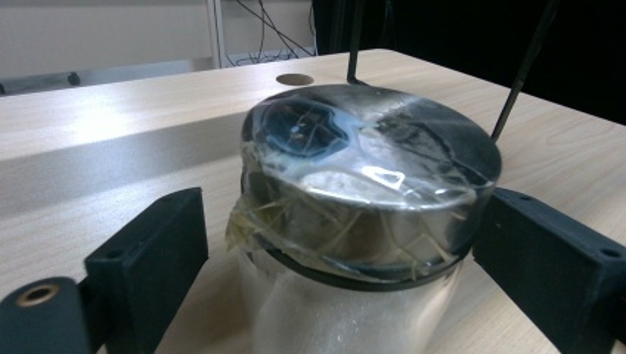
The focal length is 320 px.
[request] Let me know the depth of point <96, 171>.
[reply] The depth is 33.5 centimeters.
[request] What's the as-the-crow-flies distance from point <279, 204> to point <142, 157>?
[reply] 34.7 centimeters or so.
[request] Estimate the distance that separates point <96, 171> and point <603, 307>.
[reply] Around 39.5 centimeters.
[request] between point <149, 325> and point <142, 157> which is further from camera
[reply] It would be point <142, 157>.
